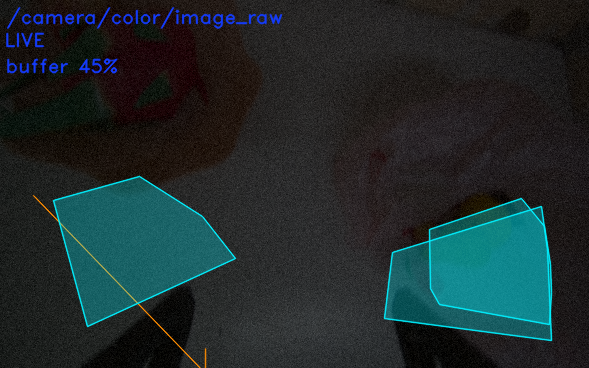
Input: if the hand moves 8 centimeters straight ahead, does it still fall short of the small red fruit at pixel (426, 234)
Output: yes
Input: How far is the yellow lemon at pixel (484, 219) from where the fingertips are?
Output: 39.6 centimeters, roughly.
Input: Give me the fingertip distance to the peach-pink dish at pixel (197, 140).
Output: About 22.5 centimeters straight-line.
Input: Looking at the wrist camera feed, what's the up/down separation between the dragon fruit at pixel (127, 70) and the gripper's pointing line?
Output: Roughly 9.1 centimeters up.
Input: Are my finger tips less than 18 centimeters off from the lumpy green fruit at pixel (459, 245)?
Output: no
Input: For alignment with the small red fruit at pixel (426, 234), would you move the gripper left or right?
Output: I'd say right.
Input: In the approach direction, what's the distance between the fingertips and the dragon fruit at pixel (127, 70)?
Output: It's 14.4 centimeters.
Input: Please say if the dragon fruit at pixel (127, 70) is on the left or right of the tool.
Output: The dragon fruit at pixel (127, 70)? left.
